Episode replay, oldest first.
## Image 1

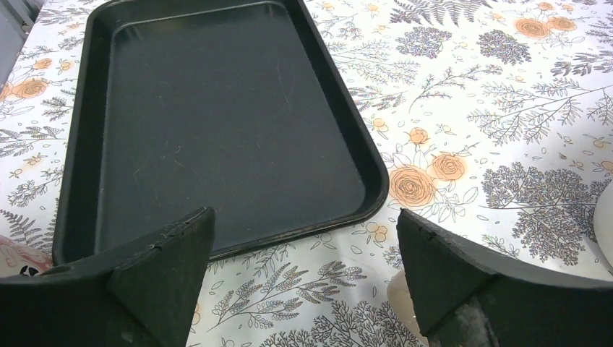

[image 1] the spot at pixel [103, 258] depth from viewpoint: 0.086 metres
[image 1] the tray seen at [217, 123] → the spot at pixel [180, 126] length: 0.035 metres
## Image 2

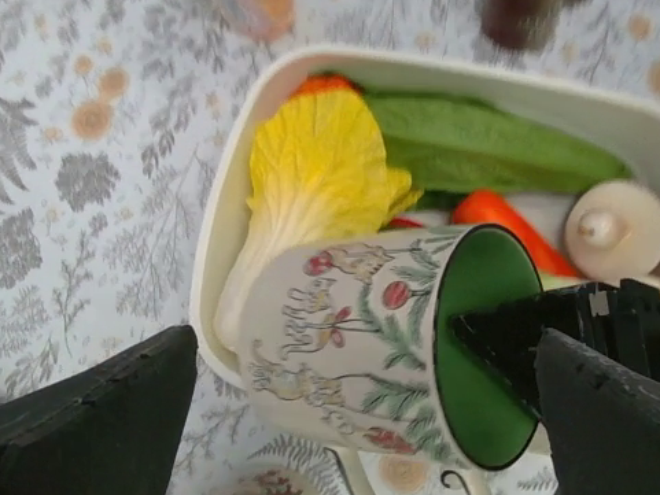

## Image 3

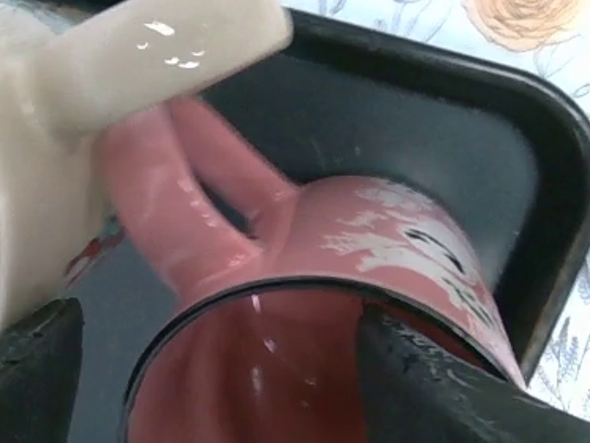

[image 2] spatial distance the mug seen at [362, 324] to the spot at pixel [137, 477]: 0.123 metres
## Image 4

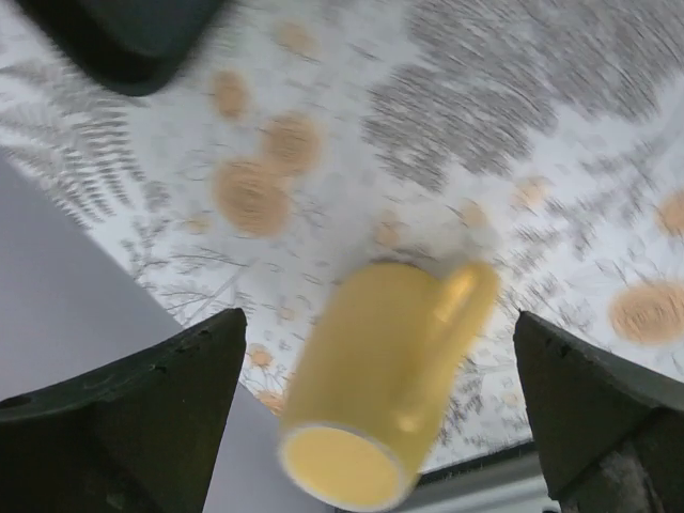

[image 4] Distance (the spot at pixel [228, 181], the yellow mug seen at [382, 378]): 0.142 metres
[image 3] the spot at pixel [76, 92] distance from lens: 0.119 metres
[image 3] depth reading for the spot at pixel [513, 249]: 0.235 metres
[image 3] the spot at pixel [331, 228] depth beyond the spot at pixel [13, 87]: 0.046 metres
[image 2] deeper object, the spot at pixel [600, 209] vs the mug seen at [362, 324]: The spot at pixel [600, 209]
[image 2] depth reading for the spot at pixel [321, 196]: 0.431 metres
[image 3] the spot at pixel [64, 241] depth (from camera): 0.131 metres
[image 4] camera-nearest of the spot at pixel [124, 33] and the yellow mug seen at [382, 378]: The yellow mug seen at [382, 378]
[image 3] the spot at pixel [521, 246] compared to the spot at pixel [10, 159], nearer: The spot at pixel [10, 159]
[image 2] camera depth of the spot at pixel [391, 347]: 0.214 metres
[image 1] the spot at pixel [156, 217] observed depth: 0.244 metres
